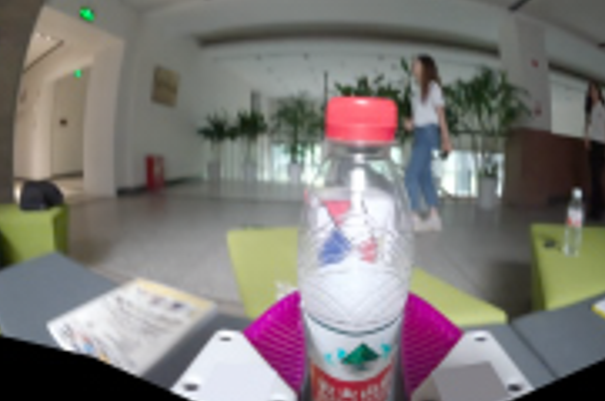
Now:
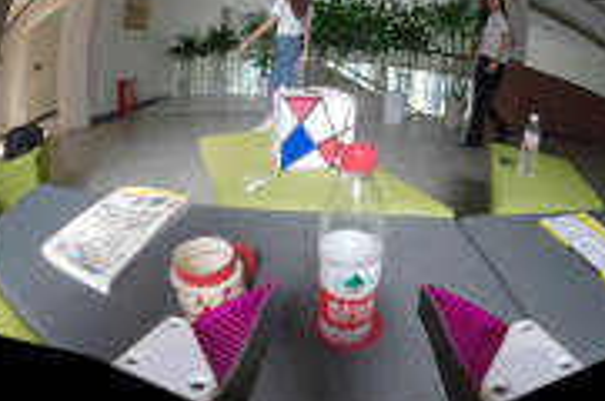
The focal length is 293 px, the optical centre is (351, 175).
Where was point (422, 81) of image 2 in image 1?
[452, 162]
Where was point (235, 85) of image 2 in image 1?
[266, 171]
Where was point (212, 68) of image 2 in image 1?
[242, 152]
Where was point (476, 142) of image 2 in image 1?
[511, 220]
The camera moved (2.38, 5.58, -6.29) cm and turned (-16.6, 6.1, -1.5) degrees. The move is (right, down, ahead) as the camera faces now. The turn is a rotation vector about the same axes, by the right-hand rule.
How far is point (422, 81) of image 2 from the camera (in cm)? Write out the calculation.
Match in image 1: (452, 162)
Lens distortion: small
Corrected for the turn = (452, 162) rotated by (16.6, -6.1, 1.5) degrees = (424, 77)
Shift in y = 77 - 81 = -4 px, too small to triangulate
Depth by eye ≈ 505.4 cm
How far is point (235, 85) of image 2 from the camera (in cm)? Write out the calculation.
Match in image 1: (266, 171)
Lens distortion: too large to triangulate
Depth by eye ≈ 587.1 cm
